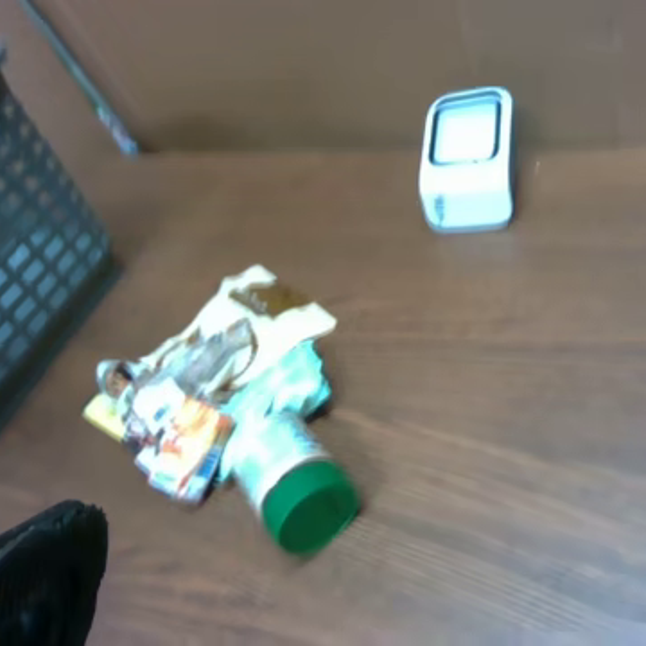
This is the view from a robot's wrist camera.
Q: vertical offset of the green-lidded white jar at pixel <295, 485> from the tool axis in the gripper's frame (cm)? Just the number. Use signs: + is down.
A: 19.3
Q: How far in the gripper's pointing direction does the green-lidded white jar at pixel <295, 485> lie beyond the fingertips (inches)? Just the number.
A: 9.4
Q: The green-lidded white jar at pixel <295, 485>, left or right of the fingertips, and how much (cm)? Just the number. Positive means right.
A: -6.2
